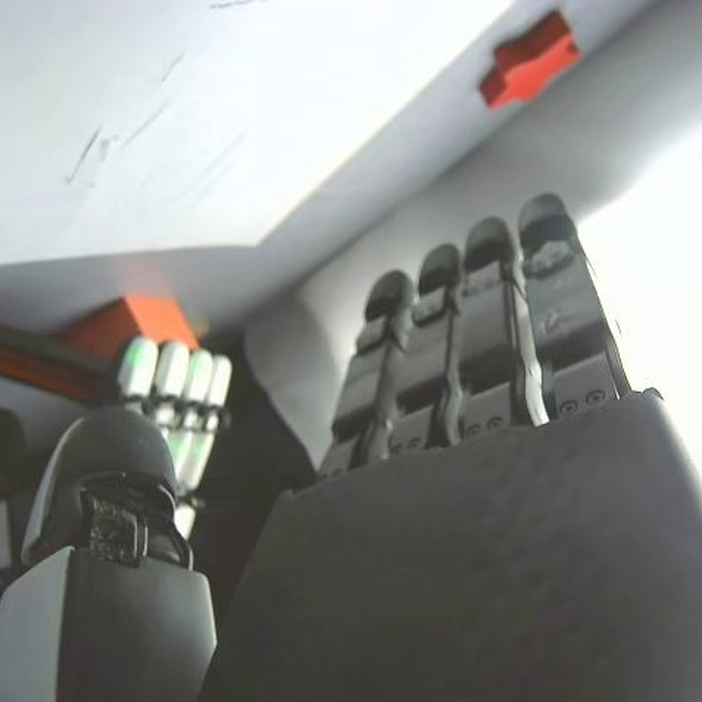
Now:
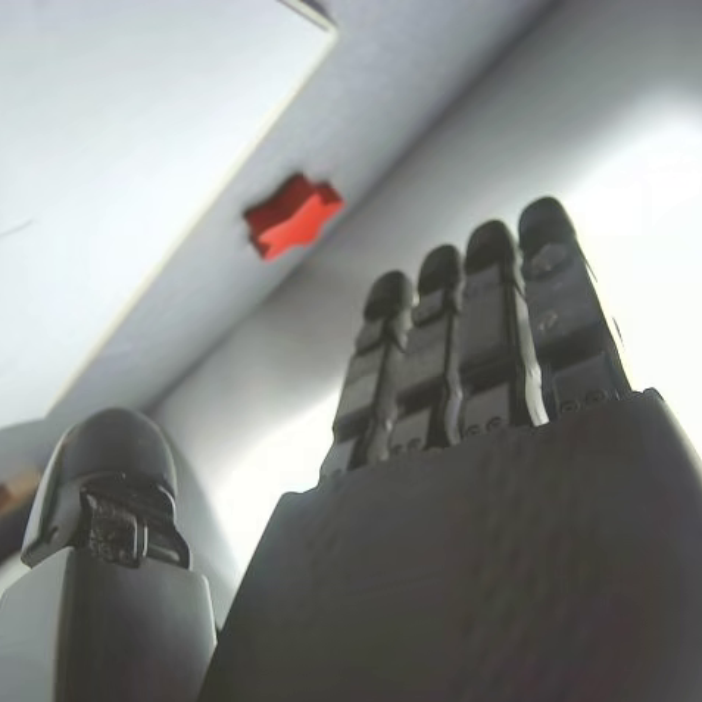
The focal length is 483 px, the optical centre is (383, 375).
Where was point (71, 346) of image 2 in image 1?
[315, 165]
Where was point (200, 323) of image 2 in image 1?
[390, 182]
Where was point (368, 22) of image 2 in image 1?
out of view
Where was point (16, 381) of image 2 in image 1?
[265, 191]
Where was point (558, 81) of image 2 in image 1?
out of view
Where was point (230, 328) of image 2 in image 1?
[399, 202]
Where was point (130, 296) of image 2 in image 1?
[380, 118]
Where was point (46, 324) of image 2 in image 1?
[321, 125]
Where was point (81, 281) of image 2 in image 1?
[372, 79]
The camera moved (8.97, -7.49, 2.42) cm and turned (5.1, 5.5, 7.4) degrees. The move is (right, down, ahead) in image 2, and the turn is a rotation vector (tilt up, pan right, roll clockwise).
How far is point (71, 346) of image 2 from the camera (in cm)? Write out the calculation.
In image 1: (315, 165)
Lens distortion: small
Without the rotation = (315, 165) rotated by (-5.1, -5.5, -7.4) degrees = (246, 224)
Parallax in x = 246 - 71 = 175 px
Pixels from centre = 246 - 383 = -137 px
Depth = (focal length × move right - pixels from centre × move ahead) / parallax = (483 × 8.97 - (-137) × 2.42) / 175 = (4332.51 - (-331.54)) / 175 = 4664.05 / 175 = 26.7 cm
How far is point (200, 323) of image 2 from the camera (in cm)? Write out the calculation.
In image 1: (390, 182)
Lens distortion: small
Without the rotation = (390, 182) rotated by (-5.1, -5.5, -7.4) degrees = (323, 233)
Parallax in x = 323 - 200 = 123 px
Pixels from centre = 323 - 383 = -60 px
Depth = (focal length × move right - pixels from centre × move ahead) / parallax = (483 × 8.97 - (-60) × 2.42) / 123 = (4332.51 - (-145.2)) / 123 = 4477.71 / 123 = 36.4 cm
